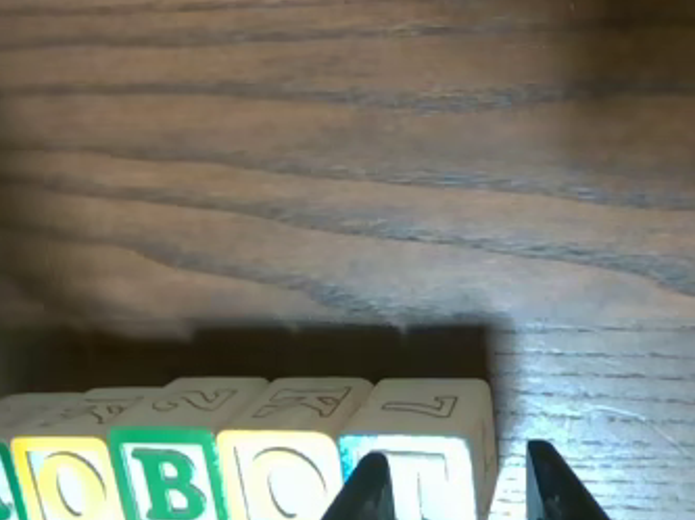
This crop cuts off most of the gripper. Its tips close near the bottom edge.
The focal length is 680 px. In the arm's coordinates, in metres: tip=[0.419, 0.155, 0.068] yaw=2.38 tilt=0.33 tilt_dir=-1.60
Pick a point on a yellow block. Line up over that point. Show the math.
Yellow block: pixel (65, 475)
Going straight down, the gripper lands at: (509, 341)
Offset right in the picture ~ -0.107 m
Offset up in the picture ~ -0.034 m
Picture right, in the arm's axes = (cos(yaw), sin(yaw)) = (cos(2.38), sin(2.38)) = (-0.724, 0.690)
Picture up, in the arm's axes = (-sin(yaw), cos(yaw)) = (-0.690, -0.724)
Move = offset right * picture right + offset up * picture up = -0.107 * (-0.724, 0.690) + (-0.034) * (-0.690, -0.724) = (0.101, -0.049) m
New position = tip + move = (0.419, 0.155) + (0.101, -0.049) = (0.520, 0.106) m
Length of the move = sqrt(0.101**2 + (-0.049)**2) = 0.112 m
Lined up before the move (within 0.02 m)? 0.112 >= 0.02, so no
